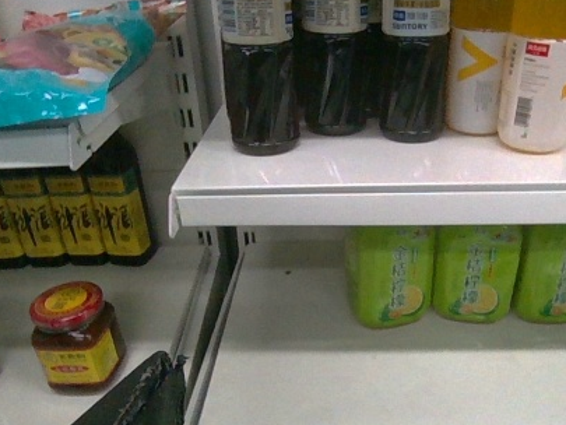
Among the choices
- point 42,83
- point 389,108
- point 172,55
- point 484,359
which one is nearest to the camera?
point 42,83

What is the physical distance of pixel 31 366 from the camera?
0.69 meters

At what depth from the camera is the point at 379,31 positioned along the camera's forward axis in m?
0.54

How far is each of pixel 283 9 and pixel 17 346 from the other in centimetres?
52.3

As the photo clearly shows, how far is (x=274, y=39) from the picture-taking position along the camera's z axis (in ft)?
1.62

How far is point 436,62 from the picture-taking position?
517 millimetres

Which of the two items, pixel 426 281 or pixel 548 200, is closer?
pixel 548 200

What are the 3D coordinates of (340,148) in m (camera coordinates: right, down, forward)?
(0.055, -0.062, 0.546)

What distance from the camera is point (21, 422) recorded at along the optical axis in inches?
24.35

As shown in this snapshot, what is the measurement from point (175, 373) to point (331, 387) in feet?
1.82

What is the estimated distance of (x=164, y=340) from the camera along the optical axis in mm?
715

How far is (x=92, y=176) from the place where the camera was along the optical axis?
810mm

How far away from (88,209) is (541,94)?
2.049ft

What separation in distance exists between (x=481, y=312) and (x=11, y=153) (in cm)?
53.2

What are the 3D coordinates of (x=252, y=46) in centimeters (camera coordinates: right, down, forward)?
(-2.6, -14.2, 49.5)

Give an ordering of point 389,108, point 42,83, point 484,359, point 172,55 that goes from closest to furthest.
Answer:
point 42,83 < point 389,108 < point 484,359 < point 172,55

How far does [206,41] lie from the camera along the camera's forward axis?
0.78 metres

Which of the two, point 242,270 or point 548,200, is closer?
point 548,200

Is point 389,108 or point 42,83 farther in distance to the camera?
point 389,108

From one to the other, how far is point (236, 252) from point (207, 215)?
430mm

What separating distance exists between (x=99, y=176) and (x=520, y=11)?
1.897 ft

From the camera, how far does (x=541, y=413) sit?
1.848 feet

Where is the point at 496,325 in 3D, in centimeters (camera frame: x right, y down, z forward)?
(27.1, 14.3, 68.7)
